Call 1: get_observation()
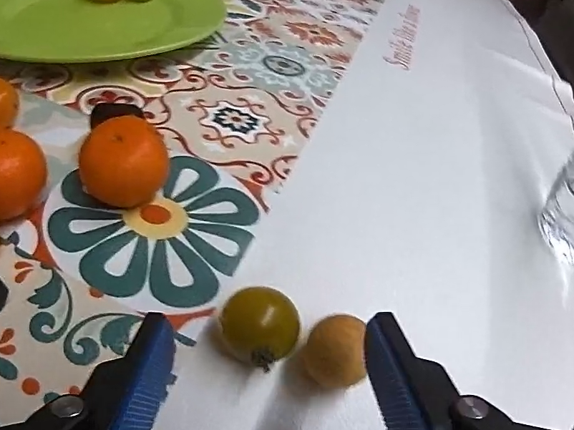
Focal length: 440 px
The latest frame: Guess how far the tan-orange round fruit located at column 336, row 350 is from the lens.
13.9 centimeters.
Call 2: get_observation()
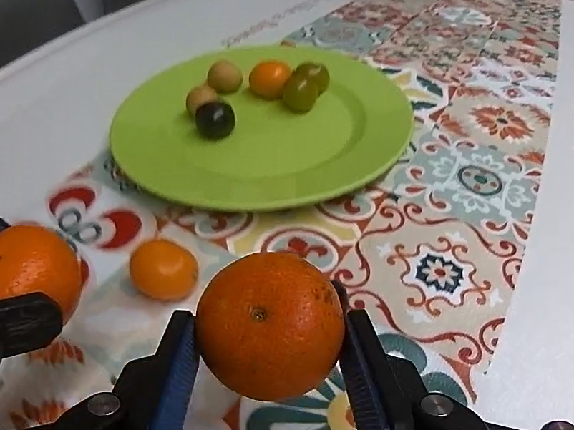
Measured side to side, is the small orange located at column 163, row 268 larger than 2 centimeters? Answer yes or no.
Yes.
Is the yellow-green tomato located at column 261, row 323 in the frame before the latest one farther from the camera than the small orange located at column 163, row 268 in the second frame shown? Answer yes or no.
No.
